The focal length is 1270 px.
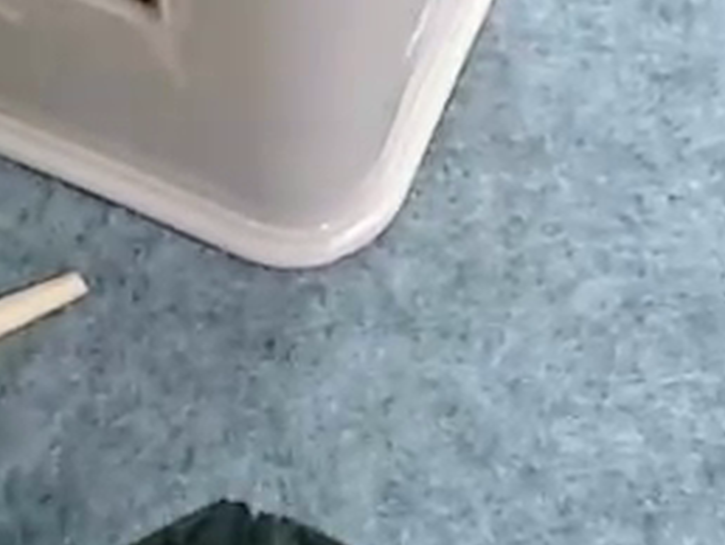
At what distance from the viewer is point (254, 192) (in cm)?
17.2

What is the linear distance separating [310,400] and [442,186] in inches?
1.51

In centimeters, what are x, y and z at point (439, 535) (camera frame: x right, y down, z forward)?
(1.0, 3.6, 17.4)

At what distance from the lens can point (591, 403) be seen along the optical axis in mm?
182

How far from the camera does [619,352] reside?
0.606 feet

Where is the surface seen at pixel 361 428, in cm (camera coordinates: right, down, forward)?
(0.0, 2.2, 17.9)

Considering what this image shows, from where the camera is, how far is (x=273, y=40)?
0.132 m

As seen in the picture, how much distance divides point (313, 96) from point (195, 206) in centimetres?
4.1

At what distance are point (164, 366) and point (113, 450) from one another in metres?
0.014

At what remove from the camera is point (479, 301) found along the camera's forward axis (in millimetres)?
186

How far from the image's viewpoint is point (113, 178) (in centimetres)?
18.2

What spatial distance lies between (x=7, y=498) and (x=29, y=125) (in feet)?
0.172

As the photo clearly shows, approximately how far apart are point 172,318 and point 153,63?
0.155 ft

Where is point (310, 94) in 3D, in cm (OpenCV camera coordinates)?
(-0.6, -2.0, 14.5)

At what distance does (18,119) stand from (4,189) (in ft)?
0.042

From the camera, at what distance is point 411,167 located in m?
0.189

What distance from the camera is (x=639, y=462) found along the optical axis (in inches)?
7.07

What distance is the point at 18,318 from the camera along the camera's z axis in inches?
7.02
